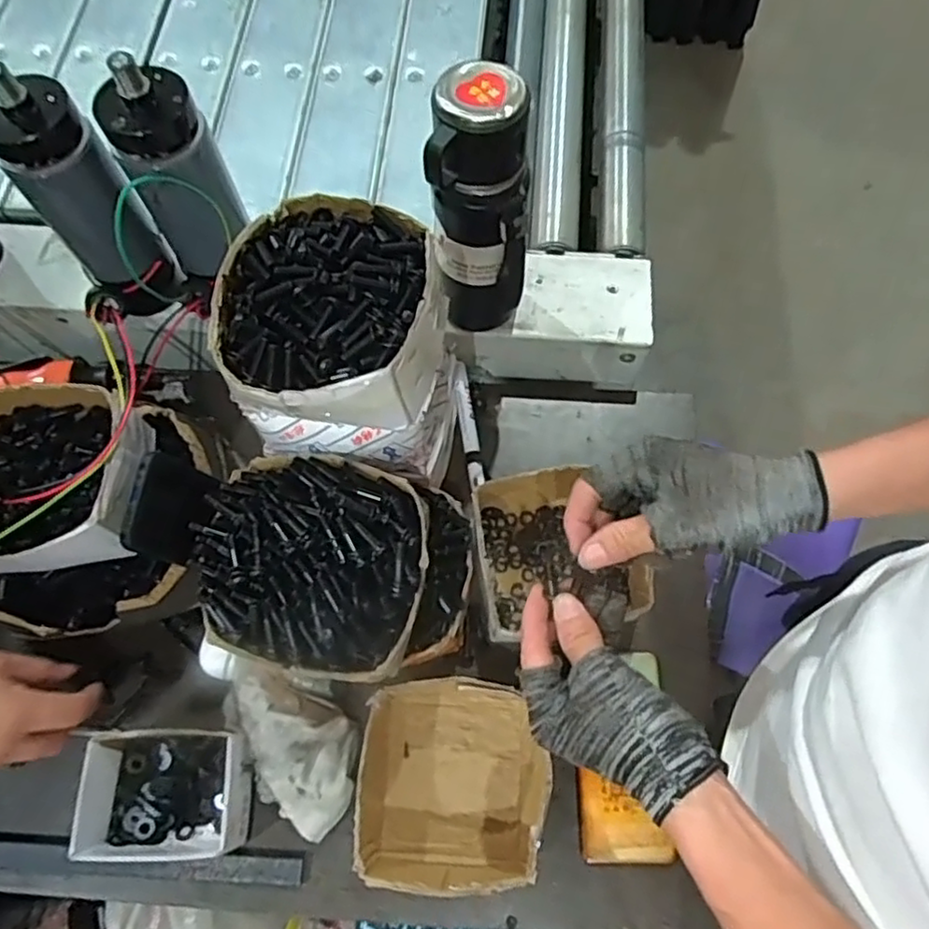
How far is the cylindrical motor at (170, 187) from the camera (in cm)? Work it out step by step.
Opposite edges: (113, 52), (225, 256)
Real span ~ 18.8 cm
Span in pixels = sqrt((225 - 113)**2 + (256 - 52)**2) = 233 px
Focal length ~ 670 px
Distance = focal length * real span / span in pixels = 670 * 18.8 / 233 = 54.1 cm
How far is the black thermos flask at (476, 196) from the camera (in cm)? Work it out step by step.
Opposite edges: (477, 61), (471, 332)
Real span ~ 22.0 cm
Span in pixels = sqrt((477 - 471)**2 + (332 - 61)**2) = 271 px
Distance = focal length * real span / span in pixels = 670 * 22.0 / 271 = 54.4 cm
